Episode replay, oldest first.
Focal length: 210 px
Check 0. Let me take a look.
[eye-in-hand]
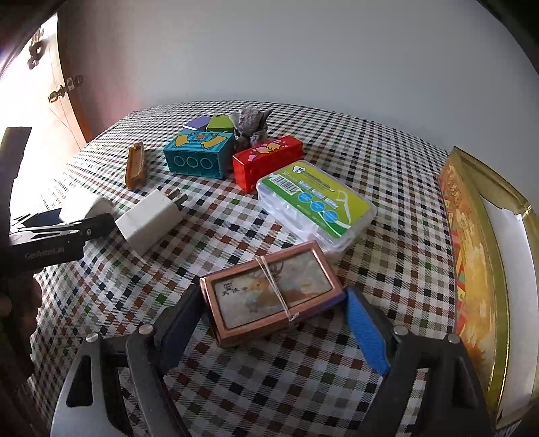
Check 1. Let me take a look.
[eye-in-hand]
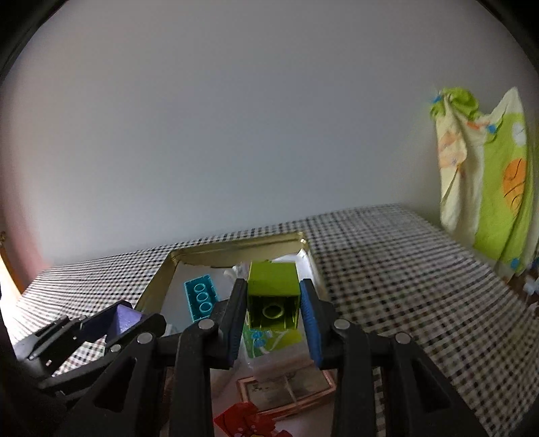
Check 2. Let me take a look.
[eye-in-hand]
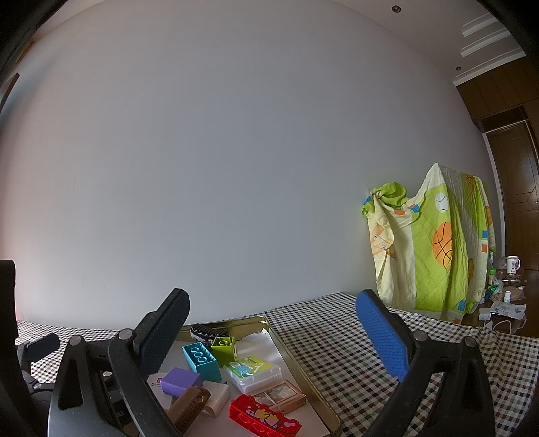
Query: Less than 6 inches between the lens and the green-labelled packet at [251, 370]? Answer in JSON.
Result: {"answer": false}
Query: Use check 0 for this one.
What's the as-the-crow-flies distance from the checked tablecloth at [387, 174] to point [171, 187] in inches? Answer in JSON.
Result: {"answer_in": 9.3}
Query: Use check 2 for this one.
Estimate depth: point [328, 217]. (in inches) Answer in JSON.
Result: {"answer_in": 23.5}
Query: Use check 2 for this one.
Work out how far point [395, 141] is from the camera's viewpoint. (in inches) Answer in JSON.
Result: {"answer_in": 28.4}
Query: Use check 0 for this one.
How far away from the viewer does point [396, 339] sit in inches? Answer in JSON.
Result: {"answer_in": 2.5}
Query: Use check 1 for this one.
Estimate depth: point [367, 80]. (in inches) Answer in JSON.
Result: {"answer_in": 12.7}
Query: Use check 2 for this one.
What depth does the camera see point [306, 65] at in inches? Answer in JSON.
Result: {"answer_in": 24.0}
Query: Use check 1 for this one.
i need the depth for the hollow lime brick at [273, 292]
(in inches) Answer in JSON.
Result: {"answer_in": 4.4}
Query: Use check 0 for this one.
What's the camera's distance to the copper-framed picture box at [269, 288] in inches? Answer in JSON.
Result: {"answer_in": 4.2}
